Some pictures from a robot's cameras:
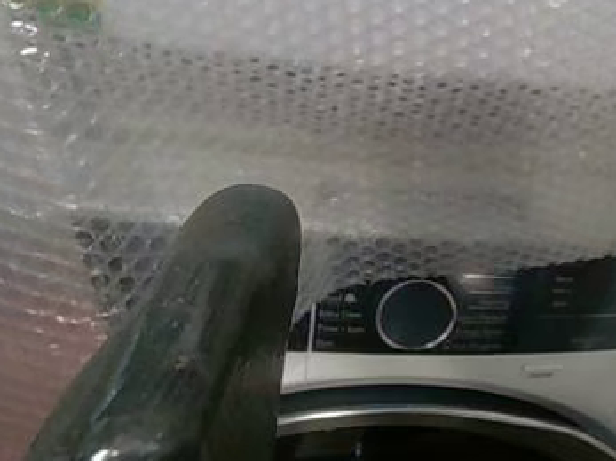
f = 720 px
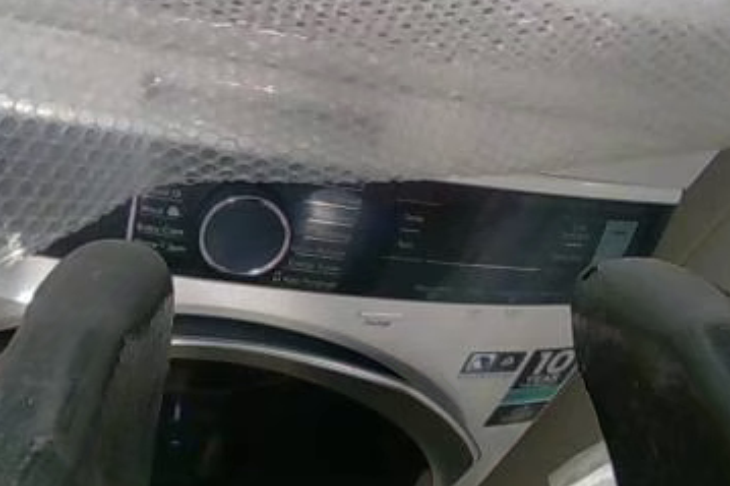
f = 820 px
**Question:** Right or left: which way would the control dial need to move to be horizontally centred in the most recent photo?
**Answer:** Right

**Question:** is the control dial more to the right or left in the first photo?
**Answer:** Right

